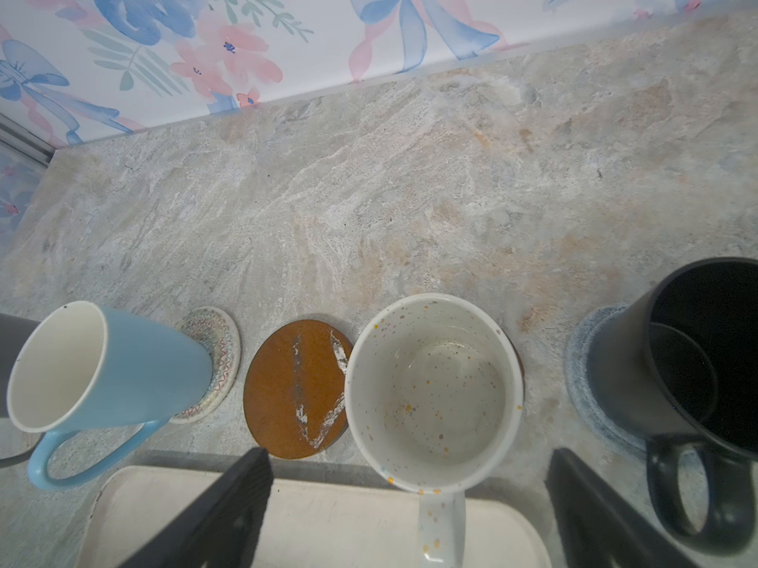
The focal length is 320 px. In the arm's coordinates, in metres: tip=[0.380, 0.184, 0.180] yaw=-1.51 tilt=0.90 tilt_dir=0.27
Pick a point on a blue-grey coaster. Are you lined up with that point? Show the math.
Blue-grey coaster: at (579, 364)
Going straight down, the gripper lands at: (457, 445)
Error right in the picture ≈ 0.091 m
Error up in the picture ≈ 0.051 m
Picture right, in the arm's axes = (cos(yaw), sin(yaw)) = (cos(-1.51), sin(-1.51)) = (0.061, -0.998)
Picture up, in the arm's axes = (-sin(yaw), cos(yaw)) = (0.998, 0.061)
Move = error right × picture right + error up × picture up = 0.091 × (0.061, -0.998) + 0.051 × (0.998, 0.061) = (0.056, -0.088) m
New position = tip + move = (0.380, 0.184) + (0.056, -0.088) = (0.436, 0.096) m
Length of the move = √(0.056² + (-0.088)²) = 0.104 m
Lined up (within 0.02 m)? 0.104 ≥ 0.02, so no
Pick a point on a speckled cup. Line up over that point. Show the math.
Speckled cup: at (431, 388)
Going straight down, the gripper lands at: (457, 445)
Error right in the picture ≈ -0.017 m
Error up in the picture ≈ 0.037 m
Picture right, in the arm's axes = (cos(yaw), sin(yaw)) = (cos(-1.51), sin(-1.51)) = (0.061, -0.998)
Picture up, in the arm's axes = (-sin(yaw), cos(yaw)) = (0.998, 0.061)
Move = error right × picture right + error up × picture up = -0.017 × (0.061, -0.998) + 0.037 × (0.998, 0.061) = (0.036, 0.019) m
New position = tip + move = (0.380, 0.184) + (0.036, 0.019) = (0.416, 0.203) m
Length of the move = √(0.036² + 0.019²) = 0.041 m
Lined up before the move (within 0.02 m)? 0.041 ≥ 0.02, so no
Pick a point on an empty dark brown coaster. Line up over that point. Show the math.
Empty dark brown coaster: at (293, 388)
Going straight down, the gripper lands at: (457, 445)
Error right in the picture ≈ -0.140 m
Error up in the picture ≈ 0.043 m
Picture right, in the arm's axes = (cos(yaw), sin(yaw)) = (cos(-1.51), sin(-1.51)) = (0.061, -0.998)
Picture up, in the arm's axes = (-sin(yaw), cos(yaw)) = (0.998, 0.061)
Move = error right × picture right + error up × picture up = -0.140 × (0.061, -0.998) + 0.043 × (0.998, 0.061) = (0.034, 0.142) m
New position = tip + move = (0.380, 0.184) + (0.034, 0.142) = (0.414, 0.326) m
Length of the move = √(0.034² + 0.142²) = 0.146 m
Lined up before the move (within 0.02 m)? 0.146 ≥ 0.02, so no
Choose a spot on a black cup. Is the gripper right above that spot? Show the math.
Black cup: at (746, 364)
Going straight down, the gripper lands at: (457, 445)
Error right in the picture ≈ 0.174 m
Error up in the picture ≈ 0.042 m
Picture right, in the arm's axes = (cos(yaw), sin(yaw)) = (cos(-1.51), sin(-1.51)) = (0.061, -0.998)
Picture up, in the arm's axes = (-sin(yaw), cos(yaw)) = (0.998, 0.061)
Move = error right × picture right + error up × picture up = 0.174 × (0.061, -0.998) + 0.042 × (0.998, 0.061) = (0.053, -0.171) m
New position = tip + move = (0.380, 0.184) + (0.053, -0.171) = (0.433, 0.013) m
Length of the move = √(0.053² + (-0.171)²) = 0.179 m
Lined up (within 0.02 m)? 0.179 ≥ 0.02, so no
